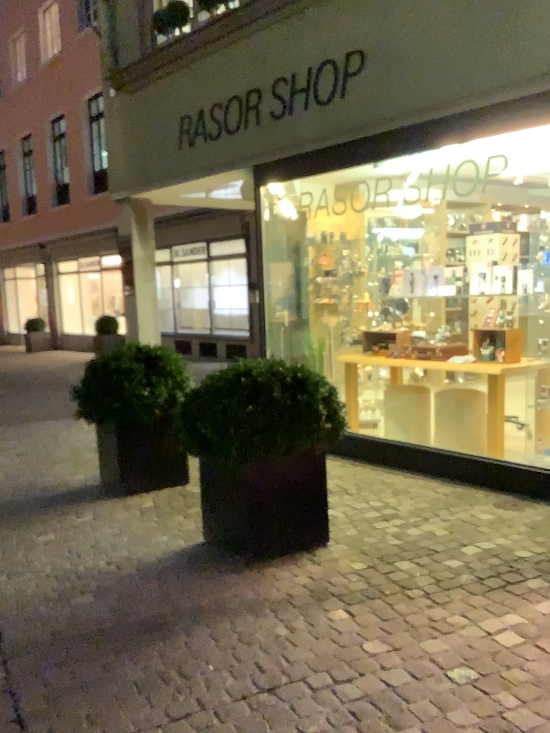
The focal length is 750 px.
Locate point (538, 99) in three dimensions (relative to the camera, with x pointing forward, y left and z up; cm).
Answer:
(425, -148, 150)

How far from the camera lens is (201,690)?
2465mm

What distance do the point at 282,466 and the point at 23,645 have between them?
55.4 inches

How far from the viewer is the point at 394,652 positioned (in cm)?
264

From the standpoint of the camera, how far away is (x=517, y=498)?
4.40 m

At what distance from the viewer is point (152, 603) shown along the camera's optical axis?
3218 millimetres

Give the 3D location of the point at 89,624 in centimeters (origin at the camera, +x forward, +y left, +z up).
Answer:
(304, 75, -105)

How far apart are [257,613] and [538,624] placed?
1089 millimetres

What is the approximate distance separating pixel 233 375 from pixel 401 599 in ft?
4.33

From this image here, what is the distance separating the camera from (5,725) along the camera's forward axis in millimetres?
2335

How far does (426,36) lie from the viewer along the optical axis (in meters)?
4.79

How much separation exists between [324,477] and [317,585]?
1687mm

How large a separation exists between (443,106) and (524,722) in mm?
3697

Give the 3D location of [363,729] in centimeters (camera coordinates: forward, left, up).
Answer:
(219, -26, -107)

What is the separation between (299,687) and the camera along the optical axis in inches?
96.2

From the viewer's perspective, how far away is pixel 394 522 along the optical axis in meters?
4.11

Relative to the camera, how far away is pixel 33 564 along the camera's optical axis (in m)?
3.78
